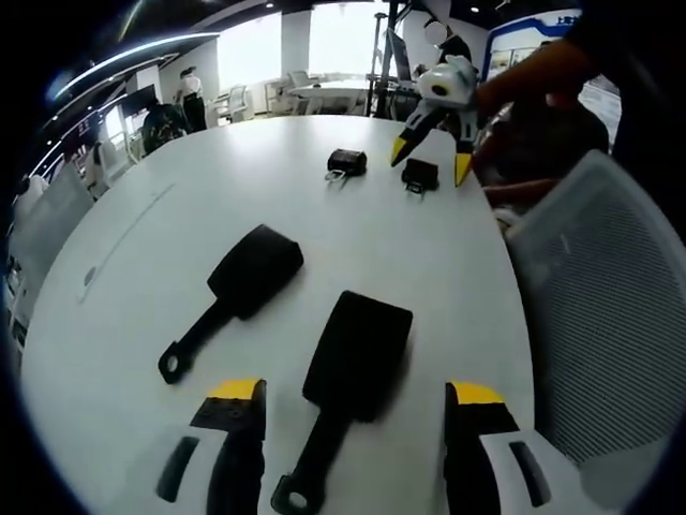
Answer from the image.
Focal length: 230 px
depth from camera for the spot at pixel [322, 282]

7.3 inches

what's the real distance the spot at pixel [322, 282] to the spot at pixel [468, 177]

12.4 inches

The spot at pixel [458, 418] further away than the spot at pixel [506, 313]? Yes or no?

No

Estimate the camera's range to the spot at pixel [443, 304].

6.9 inches

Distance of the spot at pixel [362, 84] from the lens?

59.9 inches

